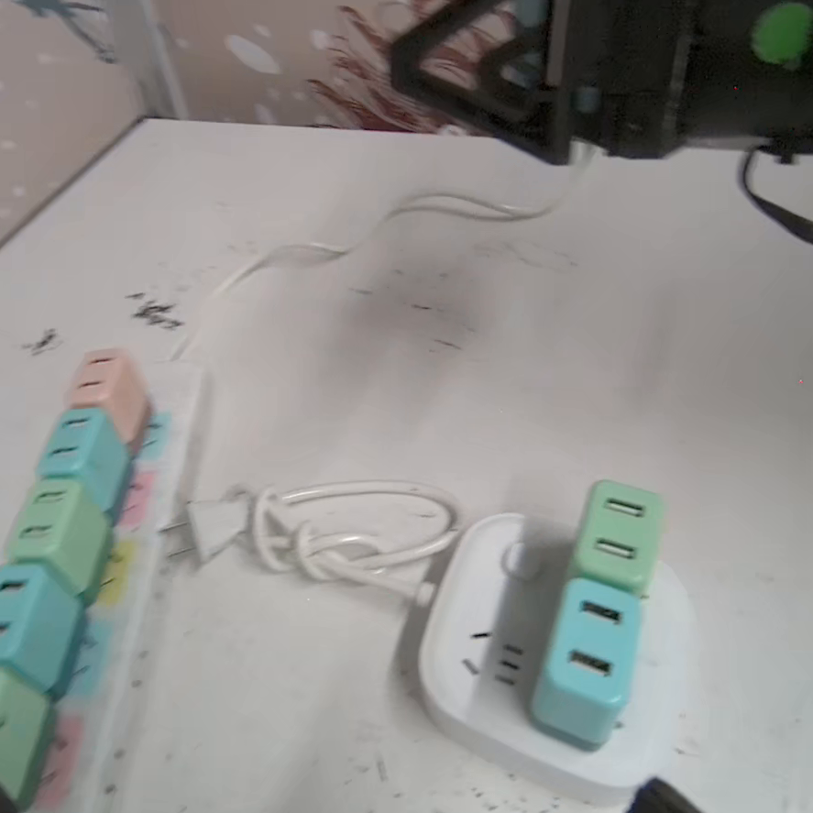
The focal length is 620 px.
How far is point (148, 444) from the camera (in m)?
0.360
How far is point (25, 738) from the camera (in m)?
0.244
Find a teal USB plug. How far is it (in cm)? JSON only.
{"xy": [590, 656], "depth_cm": 20.4}
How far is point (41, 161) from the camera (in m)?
0.661
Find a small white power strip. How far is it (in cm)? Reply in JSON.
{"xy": [487, 633], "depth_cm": 26.0}
